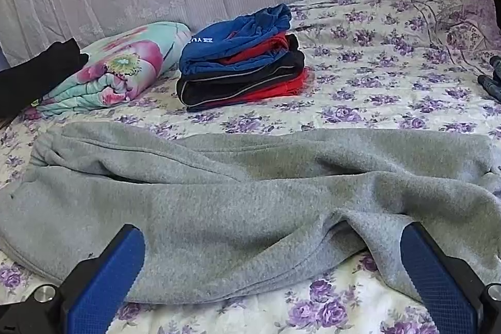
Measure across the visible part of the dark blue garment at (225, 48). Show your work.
Real size ≈ 21.7 cm
Endpoints: (179, 63), (286, 30)
Size in pixels = √((286 − 179)² + (63 − 30)²) = 112 px
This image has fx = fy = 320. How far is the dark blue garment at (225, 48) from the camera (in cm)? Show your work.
Distance from the camera = focal length × real size / size in pixels = 320 × 21.7 / 112 = 62.0 cm
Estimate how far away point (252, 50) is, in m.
0.586
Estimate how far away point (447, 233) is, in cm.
23.0
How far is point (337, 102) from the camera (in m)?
0.565
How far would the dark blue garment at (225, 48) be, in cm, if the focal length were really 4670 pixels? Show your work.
Distance from the camera = focal length × real size / size in pixels = 4670 × 21.7 / 112 = 904.8 cm
